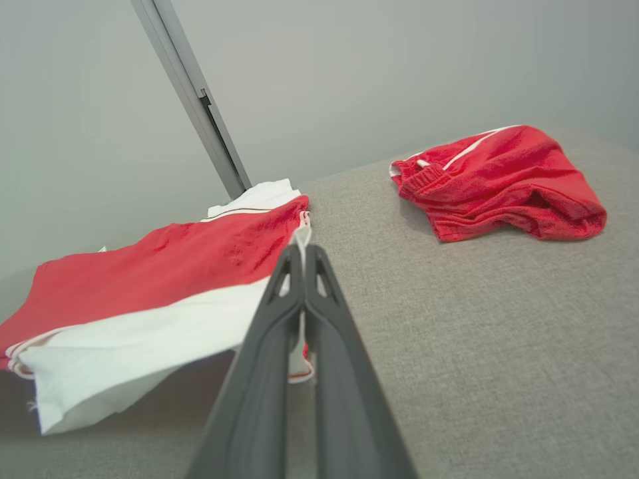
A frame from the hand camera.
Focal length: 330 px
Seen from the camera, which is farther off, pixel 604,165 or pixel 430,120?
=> pixel 430,120
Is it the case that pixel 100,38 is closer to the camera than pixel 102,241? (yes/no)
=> yes
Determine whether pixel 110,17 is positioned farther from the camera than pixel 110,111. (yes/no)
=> no
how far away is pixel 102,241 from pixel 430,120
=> 35.5 in
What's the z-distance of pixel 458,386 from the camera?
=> 8.0 in
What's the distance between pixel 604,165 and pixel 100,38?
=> 32.9 in
